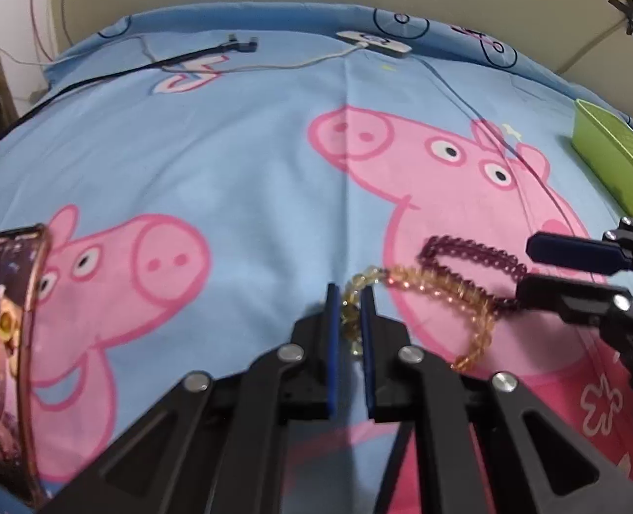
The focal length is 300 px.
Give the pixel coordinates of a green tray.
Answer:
(623,160)

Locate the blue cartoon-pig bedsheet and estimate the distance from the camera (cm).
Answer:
[245,150], 18.1 cm

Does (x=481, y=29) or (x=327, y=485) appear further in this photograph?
(x=481, y=29)

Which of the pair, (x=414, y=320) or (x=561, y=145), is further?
(x=561, y=145)

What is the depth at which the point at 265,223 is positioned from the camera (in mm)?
152

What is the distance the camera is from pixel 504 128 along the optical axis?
9.16 inches

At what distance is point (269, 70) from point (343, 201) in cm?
18.1

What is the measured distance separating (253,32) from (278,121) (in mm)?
227

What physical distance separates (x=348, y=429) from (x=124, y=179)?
185 millimetres

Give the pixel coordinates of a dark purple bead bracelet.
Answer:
(474,254)

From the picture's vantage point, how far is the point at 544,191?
0.187 metres

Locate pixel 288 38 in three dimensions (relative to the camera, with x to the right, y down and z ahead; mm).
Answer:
(-41, -266, 301)

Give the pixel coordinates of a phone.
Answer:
(2, 347)

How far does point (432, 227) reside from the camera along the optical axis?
0.524 ft

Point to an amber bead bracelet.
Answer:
[442, 290]

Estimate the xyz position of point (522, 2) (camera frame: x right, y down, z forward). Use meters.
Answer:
(0.302, -0.378, 0.248)

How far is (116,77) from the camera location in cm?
24.0

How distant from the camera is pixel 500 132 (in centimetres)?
22.7

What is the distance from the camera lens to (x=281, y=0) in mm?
304

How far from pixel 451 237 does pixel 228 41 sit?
0.333m

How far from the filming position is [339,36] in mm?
313

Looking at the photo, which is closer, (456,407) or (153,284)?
(456,407)

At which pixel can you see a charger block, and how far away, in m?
(375, 43), 0.299 m
